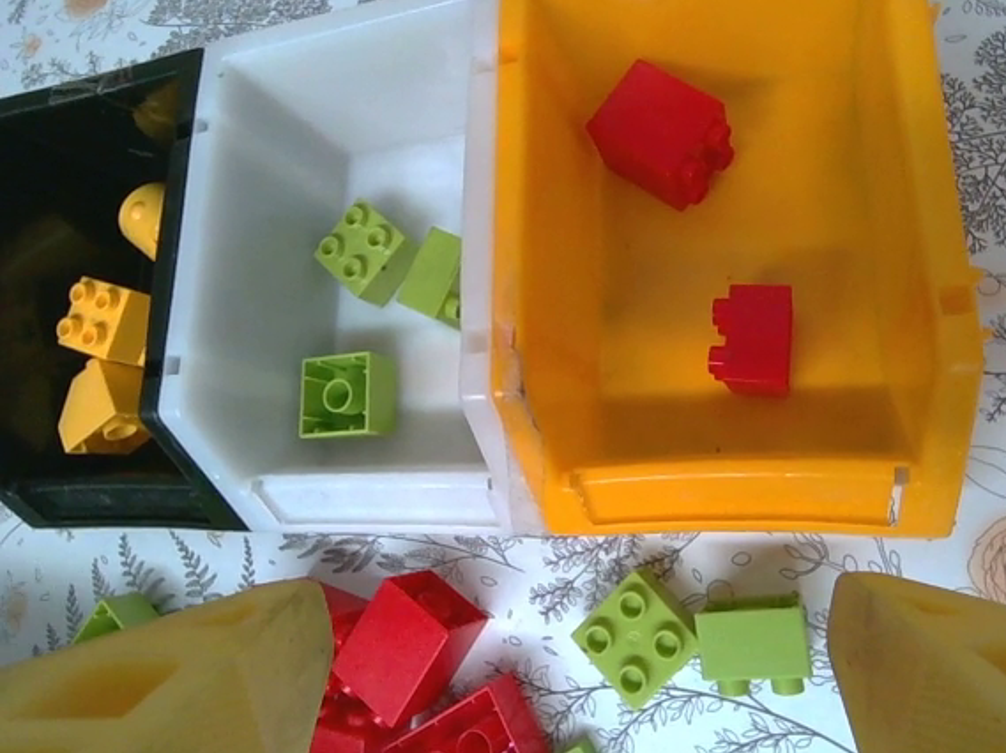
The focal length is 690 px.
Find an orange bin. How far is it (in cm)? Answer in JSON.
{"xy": [602, 349], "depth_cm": 26.1}
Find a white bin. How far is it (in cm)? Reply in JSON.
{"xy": [267, 152], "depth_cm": 27.0}
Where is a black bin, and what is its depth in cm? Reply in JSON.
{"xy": [73, 186], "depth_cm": 31.8}
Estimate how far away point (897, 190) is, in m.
0.188
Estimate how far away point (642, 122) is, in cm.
24.0
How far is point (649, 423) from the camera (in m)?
0.250
